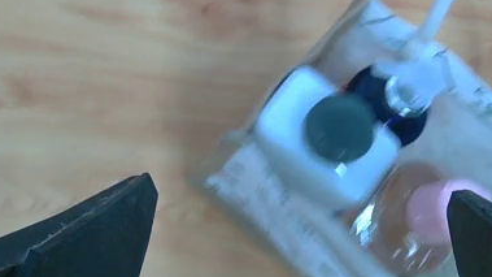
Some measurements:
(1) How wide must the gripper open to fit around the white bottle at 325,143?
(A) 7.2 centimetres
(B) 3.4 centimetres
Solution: A
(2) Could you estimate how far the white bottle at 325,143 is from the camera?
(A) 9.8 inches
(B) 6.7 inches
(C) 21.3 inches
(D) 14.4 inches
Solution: A
